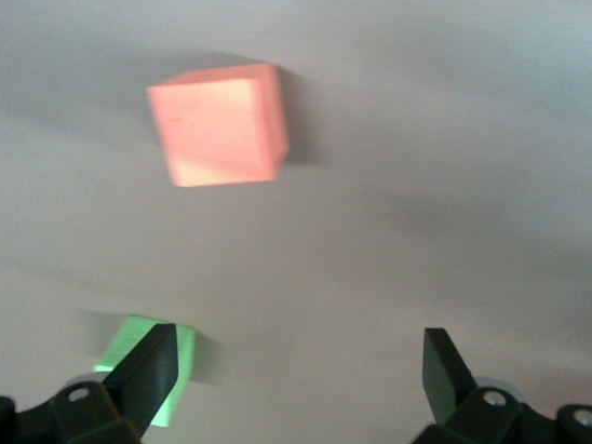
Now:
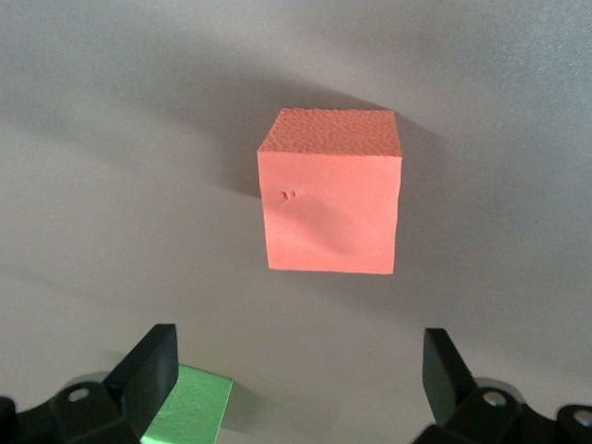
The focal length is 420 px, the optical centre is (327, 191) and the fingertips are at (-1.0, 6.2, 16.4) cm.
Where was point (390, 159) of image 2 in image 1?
[248, 81]
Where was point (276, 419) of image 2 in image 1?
[238, 367]
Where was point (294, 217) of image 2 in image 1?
[188, 139]
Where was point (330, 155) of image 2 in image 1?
[202, 84]
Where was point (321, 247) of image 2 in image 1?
[214, 162]
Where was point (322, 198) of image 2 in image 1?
[205, 119]
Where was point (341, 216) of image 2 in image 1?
[222, 132]
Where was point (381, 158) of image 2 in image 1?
[241, 81]
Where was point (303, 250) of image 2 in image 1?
[201, 166]
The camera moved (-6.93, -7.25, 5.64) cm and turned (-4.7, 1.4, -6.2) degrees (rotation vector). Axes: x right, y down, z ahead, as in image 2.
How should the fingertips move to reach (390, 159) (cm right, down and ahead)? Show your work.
Same point in image 1: (248, 81)
Lens distortion: small
With the camera's turn undone = (248, 81) rotated by (4.7, -1.4, 6.2) degrees = (250, 34)
Shift in x = 250 - 390 = -140 px
Pixels from centre = 250 - 327 = -77 px
Depth = (focal length · move right - pixels from centre · move ahead) / shift = (420 · (-6.93) - (-77) · 5.64) / (-140) = (-2910.6 - (-434.28)) / (-140) = -2476.32 / (-140) = 17.7 cm
Right of the camera = (x - centre x) · depth / focal length = (390 - 327) · 17.7 / 420 = 2.7 cm
Down from the camera = (y - centre y) · depth / focal length = (159 - 191) · 17.7 / 420 = -1.3 cm
From the fingertips = (right, down, depth) - fingertips = (2.7, -1.3, 17.7) - (-1.0, 6.2, 16.4) = (3.7, -7.5, 1.3) cm
Would the fingertips close on that exact spot? no
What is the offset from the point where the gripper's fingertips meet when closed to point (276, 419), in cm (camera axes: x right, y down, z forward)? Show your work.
Same point in image 1: (238, 367)
Lens distortion: small
With the camera's turn undone = (238, 367) rotated by (4.7, -1.4, 6.2) degrees = (214, 318)
Shift in y = 318 - 419 = -101 px
Pixels from centre = 318 - 191 = 127 px
Depth = (focal length · move down - pixels from centre · move ahead) / shift = (420 · (-7.25) - 127 · 5.64) / (-101) = (-3045 - 716.28) / (-101) = -3761.28 / (-101) = 37.2 cm
Right of the camera ≈ -4.6 cm
Down from the camera ≈ 20.4 cm
From the fingertips = (right, down, depth) - fingertips = (-4.6, 20.4, 37.2) - (-1.0, 6.2, 16.4) = (-3.6, 14.2, 20.8) cm
Would the fingertips close on that exact spot? no
